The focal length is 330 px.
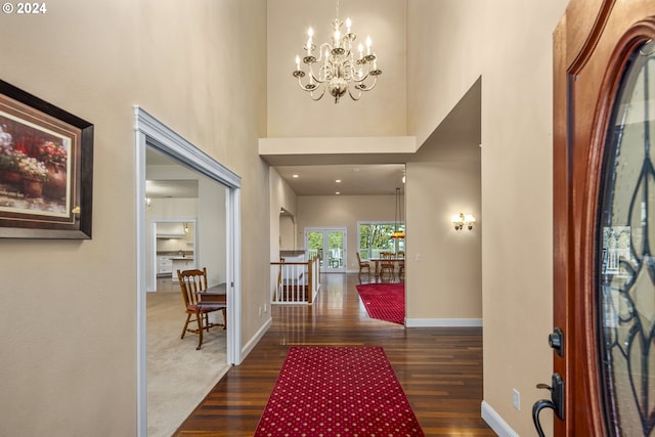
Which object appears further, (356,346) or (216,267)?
(216,267)

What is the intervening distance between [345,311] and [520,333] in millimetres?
4597

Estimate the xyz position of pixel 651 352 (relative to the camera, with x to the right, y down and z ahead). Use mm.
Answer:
(685, 283, 695)

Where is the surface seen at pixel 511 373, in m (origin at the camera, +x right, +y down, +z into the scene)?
(1.22, 1.03, 2.19)

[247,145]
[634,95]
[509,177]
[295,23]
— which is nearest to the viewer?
[634,95]

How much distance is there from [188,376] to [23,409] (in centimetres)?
255

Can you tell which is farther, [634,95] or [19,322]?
[19,322]

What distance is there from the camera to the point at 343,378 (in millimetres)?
3447

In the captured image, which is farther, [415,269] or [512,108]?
[415,269]

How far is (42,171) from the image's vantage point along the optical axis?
1282 mm

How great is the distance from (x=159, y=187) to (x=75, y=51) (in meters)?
7.04

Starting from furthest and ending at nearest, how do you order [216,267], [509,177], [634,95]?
[216,267], [509,177], [634,95]

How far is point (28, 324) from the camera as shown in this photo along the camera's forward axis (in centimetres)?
125

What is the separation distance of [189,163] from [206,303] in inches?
96.4

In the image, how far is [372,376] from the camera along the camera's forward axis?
3494 mm

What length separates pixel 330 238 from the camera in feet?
43.4

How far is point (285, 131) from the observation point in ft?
17.3

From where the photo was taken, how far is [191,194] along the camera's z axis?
29.6 feet

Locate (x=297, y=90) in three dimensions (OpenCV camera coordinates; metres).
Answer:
(-0.48, -2.04, 5.25)

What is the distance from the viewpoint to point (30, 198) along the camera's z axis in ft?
4.03

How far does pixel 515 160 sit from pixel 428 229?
130 inches

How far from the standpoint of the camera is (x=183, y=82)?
2.53 metres

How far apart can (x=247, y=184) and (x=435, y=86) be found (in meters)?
2.55
